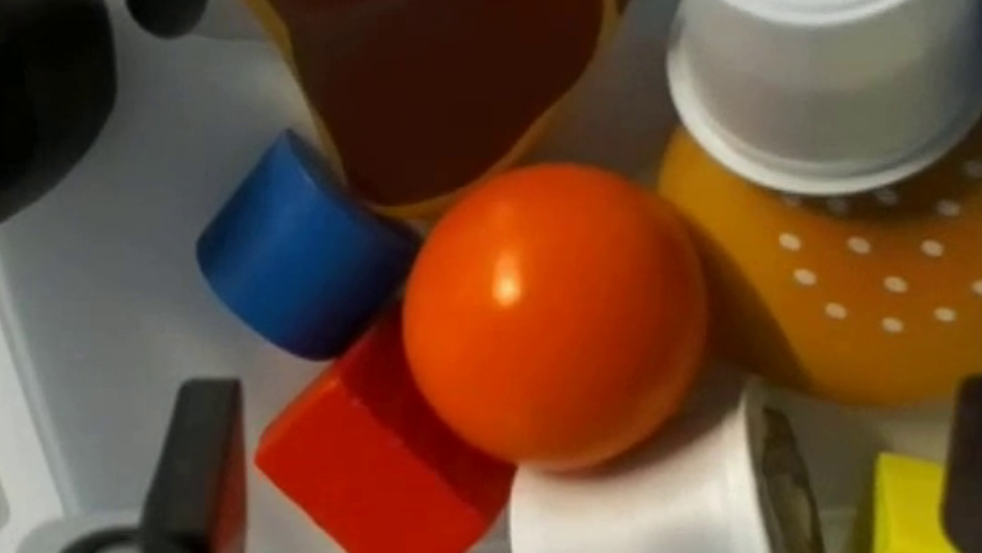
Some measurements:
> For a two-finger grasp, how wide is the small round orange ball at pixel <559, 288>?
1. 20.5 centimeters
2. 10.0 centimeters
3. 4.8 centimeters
3. 4.8 centimeters
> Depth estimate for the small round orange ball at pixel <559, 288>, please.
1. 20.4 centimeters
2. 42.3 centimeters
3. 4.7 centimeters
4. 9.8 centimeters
1. 20.4 centimeters
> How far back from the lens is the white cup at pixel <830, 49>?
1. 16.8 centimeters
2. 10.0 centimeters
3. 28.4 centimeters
1. 16.8 centimeters
